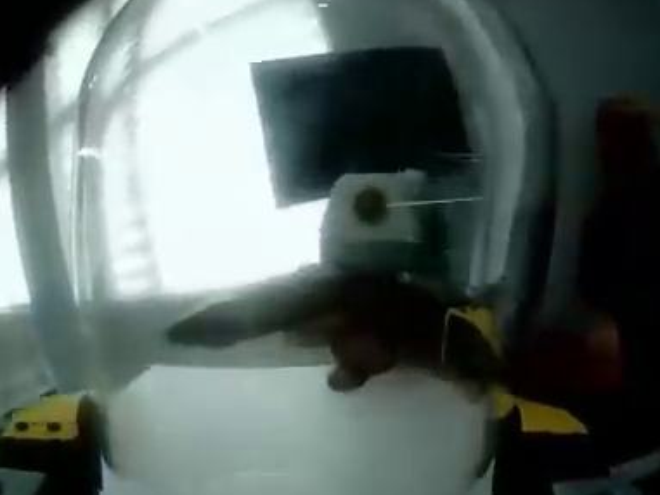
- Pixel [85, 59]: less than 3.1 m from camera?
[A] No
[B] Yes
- B
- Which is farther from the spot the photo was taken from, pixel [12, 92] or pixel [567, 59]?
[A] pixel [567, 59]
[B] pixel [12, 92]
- B
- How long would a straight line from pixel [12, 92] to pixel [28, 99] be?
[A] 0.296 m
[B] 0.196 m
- A
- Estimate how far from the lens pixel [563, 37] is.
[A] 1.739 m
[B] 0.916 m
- B
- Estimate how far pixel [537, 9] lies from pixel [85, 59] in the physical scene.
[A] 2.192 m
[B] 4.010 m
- A
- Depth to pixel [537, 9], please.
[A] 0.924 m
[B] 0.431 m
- A
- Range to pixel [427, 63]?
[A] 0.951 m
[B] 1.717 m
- A
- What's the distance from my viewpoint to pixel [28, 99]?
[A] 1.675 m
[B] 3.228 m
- A
